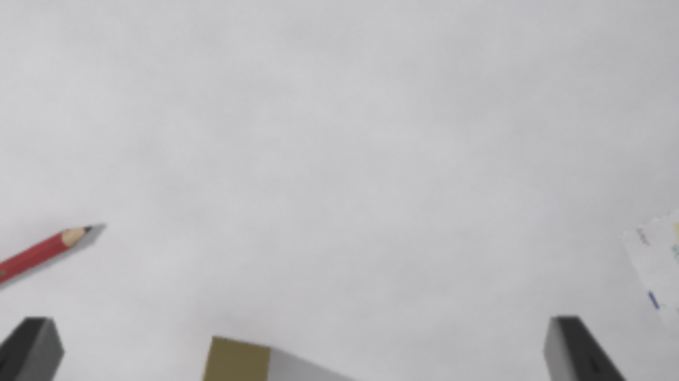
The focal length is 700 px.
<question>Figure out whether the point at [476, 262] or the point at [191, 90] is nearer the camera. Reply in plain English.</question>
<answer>The nearer one is the point at [191, 90].</answer>
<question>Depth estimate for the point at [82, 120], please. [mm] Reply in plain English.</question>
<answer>It's roughly 290 millimetres from the lens.</answer>
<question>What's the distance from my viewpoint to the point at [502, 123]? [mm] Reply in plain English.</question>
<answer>Somewhere near 288 millimetres.</answer>
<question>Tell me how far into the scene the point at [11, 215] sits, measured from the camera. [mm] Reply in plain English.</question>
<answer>Somewhere near 320 millimetres.</answer>
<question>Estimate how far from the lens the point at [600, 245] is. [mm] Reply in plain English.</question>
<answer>It's 327 millimetres away.</answer>
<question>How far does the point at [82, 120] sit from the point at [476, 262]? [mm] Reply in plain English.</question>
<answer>Best guess: 188 millimetres.</answer>
